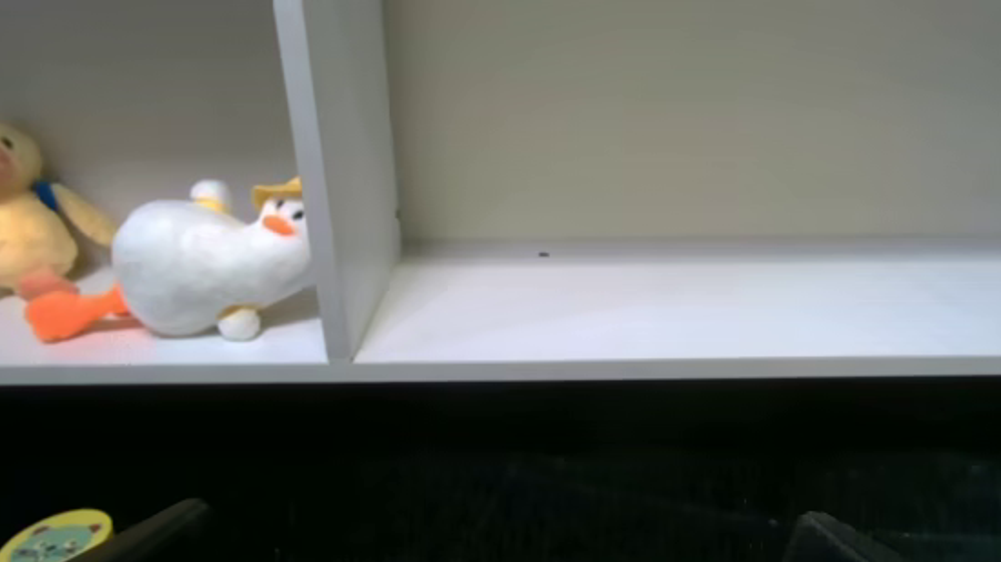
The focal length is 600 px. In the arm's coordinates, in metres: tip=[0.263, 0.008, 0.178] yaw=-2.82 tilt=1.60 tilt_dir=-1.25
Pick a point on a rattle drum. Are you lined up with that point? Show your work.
Rattle drum: pixel (42, 548)
Spot straight below the gripper: below the image
Gap right in the image: about -0.247 m
Gap up in the image: about 0.144 m
Image right, in the arm's axes = (cos(yaw), sin(yaw)) = (cos(-2.82), sin(-2.82)) = (-0.949, -0.316)
Image up, in the arm's axes = (-sin(yaw), cos(yaw)) = (0.316, -0.949)
Move = gap right * image right + gap up * image up = -0.247 * (-0.949, -0.316) + 0.144 * (0.316, -0.949) = (0.280, -0.059) m
Target = tip + move = (0.263, 0.008) + (0.280, -0.059) = (0.543, -0.051) m
Length of the move = sqrt(0.280^2 + (-0.059)^2) = 0.286 m
Lined up (within 0.02 m)? 0.286 >= 0.02, so no
